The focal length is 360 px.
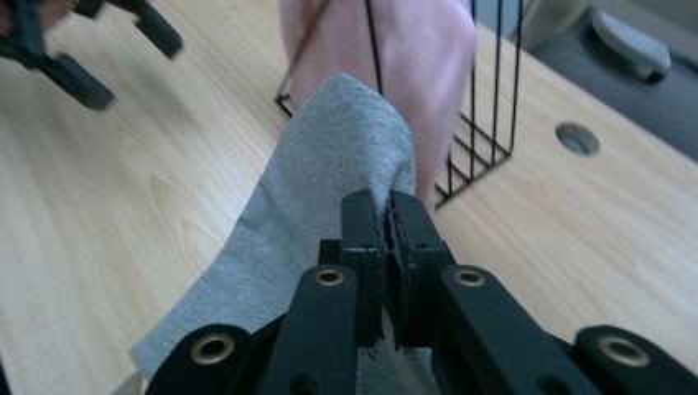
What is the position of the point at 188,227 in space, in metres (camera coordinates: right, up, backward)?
(-0.126, -0.024, -0.281)

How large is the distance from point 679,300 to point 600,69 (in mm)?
1586

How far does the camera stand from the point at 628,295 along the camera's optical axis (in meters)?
0.291

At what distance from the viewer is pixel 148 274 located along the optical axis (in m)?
0.257

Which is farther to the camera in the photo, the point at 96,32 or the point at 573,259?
the point at 96,32

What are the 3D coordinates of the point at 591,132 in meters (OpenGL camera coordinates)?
(0.274, 0.073, -0.400)

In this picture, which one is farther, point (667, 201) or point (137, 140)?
point (667, 201)

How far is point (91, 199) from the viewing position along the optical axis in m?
0.284

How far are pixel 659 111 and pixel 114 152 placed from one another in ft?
5.964

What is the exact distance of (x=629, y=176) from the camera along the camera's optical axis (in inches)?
14.45

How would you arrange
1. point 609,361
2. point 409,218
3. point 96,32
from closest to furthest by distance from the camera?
point 609,361, point 409,218, point 96,32

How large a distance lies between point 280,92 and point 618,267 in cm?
35.5

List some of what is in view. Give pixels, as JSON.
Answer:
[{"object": "grey beanie", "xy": [330, 165]}]

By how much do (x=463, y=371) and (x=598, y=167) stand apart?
1.299 feet

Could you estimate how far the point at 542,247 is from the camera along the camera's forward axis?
0.307 metres

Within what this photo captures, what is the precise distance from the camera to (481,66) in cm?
44.5

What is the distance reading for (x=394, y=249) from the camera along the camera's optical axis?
0.295ft

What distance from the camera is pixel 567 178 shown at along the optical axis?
14.03 inches
